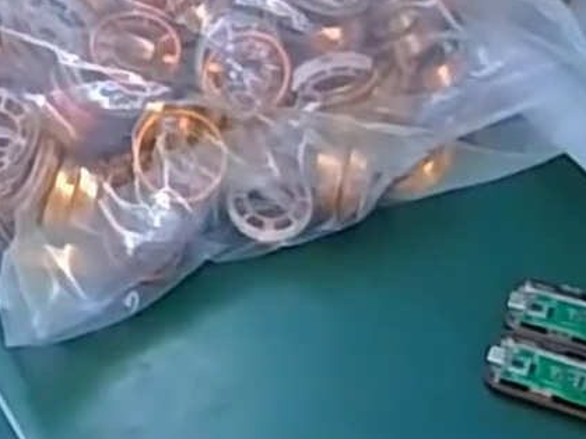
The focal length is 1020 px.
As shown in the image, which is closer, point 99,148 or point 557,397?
point 557,397

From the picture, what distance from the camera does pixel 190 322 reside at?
476 millimetres

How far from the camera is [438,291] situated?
1.543ft

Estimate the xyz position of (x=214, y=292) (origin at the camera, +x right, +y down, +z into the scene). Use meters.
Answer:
(-0.037, 0.035, 0.479)

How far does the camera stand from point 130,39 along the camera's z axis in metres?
0.48

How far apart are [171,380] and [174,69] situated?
0.14m

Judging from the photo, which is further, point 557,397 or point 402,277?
point 402,277

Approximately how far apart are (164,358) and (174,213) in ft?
0.23

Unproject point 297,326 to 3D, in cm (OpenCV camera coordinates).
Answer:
(0.2, 5.0, 47.3)

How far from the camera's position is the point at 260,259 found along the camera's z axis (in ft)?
1.58

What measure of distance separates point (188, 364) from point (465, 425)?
0.13 meters

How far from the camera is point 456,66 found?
1.653ft

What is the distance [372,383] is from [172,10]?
0.20 meters

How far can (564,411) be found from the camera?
433 millimetres

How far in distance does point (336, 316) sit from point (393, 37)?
0.14m

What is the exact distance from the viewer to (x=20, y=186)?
0.44 meters

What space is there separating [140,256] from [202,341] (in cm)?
5.4

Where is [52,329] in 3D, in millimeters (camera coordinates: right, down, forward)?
(-102, 47, 431)

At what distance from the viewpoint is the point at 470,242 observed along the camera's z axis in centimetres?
49.4

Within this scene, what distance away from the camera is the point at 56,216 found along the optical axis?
0.45 m
